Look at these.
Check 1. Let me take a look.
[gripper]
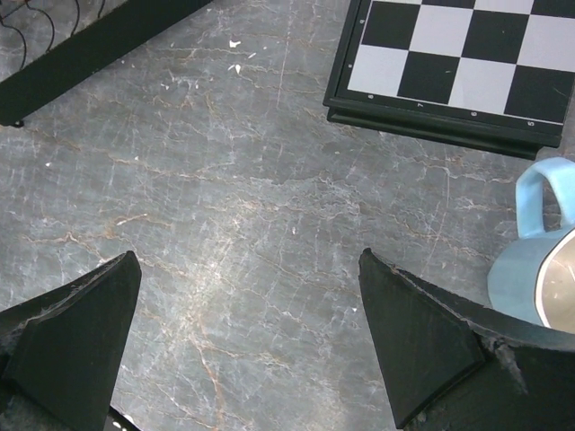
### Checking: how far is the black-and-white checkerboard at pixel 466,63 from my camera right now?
Roughly 28.3 cm.

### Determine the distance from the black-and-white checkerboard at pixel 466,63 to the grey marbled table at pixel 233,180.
Roughly 19.9 cm.

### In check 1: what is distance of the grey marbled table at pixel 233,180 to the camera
Roughly 34.5 cm.

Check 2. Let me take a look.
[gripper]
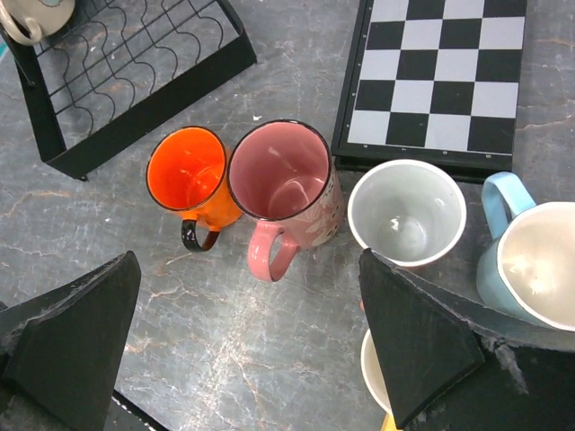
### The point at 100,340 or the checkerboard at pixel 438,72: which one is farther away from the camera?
The checkerboard at pixel 438,72.

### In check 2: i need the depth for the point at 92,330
Roughly 10.1 cm.

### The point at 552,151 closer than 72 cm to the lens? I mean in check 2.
Yes.

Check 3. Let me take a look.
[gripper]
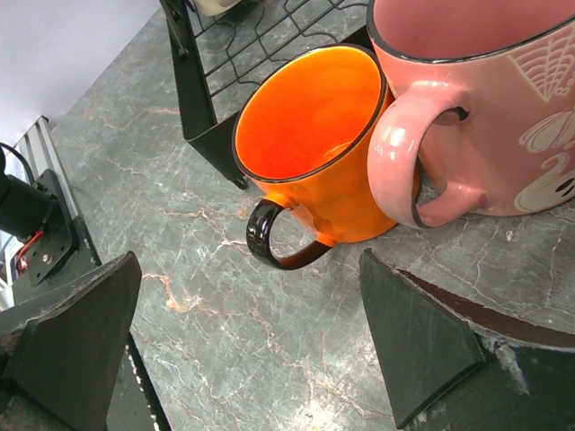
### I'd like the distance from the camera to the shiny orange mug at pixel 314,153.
Roughly 26.6 cm.

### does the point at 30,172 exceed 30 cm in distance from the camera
Yes.

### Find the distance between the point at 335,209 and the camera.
Roughly 20.8 cm.

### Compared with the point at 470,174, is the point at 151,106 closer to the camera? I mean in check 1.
No.

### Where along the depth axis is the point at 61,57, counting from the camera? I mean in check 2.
Roughly 58.3 cm.

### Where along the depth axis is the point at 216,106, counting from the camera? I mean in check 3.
Roughly 39.9 cm.

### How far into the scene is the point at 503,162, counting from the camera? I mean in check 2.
Roughly 35.2 cm.

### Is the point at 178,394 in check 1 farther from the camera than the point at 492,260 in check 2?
Yes.

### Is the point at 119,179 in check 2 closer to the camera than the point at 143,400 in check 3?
No.

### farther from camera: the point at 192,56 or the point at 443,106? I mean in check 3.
The point at 192,56.

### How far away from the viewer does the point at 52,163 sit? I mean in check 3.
Roughly 54.4 cm.

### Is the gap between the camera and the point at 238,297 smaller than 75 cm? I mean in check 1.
Yes.

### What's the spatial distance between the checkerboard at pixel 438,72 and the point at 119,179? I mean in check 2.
Roughly 38.9 cm.

